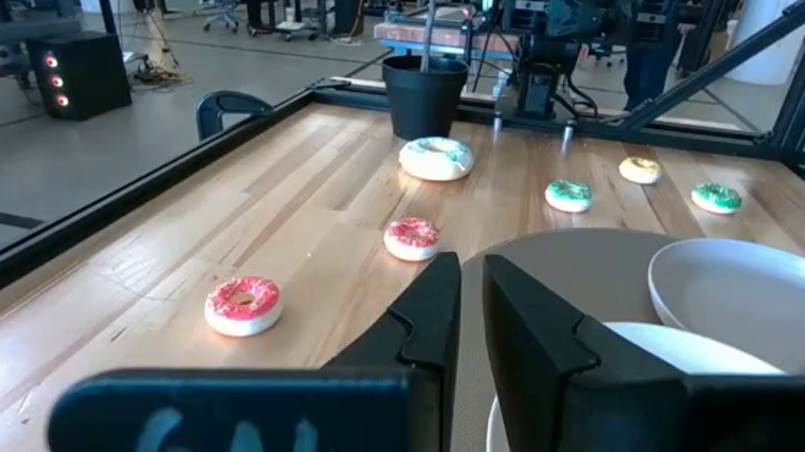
The real width of the pink mini donut at pixel (242, 308) is roughly 5.1 centimetres.
The z-distance from the camera to the white donut at pixel (435, 157) is 56.0 centimetres.
